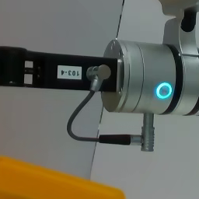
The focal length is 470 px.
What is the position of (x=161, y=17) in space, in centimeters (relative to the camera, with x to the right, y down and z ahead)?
(11.5, -15.1, 86.4)

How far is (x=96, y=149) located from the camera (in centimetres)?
91.0

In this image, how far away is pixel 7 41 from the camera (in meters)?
0.613

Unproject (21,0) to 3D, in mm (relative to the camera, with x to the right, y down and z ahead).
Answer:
(-100, -128, 621)

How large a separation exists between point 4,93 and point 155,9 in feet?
1.201

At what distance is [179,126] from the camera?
0.851 m

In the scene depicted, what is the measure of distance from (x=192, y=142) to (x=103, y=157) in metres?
0.174

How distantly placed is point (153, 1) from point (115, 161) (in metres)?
0.308

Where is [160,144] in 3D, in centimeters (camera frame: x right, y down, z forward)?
(11.2, 8.2, 86.4)

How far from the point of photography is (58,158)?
0.792m

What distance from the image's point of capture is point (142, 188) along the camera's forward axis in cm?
87.5

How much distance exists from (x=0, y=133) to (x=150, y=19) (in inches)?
14.85

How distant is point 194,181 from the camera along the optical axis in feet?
2.752

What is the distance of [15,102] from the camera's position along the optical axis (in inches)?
25.74

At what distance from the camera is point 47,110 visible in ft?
2.398

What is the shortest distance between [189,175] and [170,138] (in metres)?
0.074

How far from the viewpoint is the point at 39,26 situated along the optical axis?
2.185 ft

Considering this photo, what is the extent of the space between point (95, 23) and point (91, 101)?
0.142m
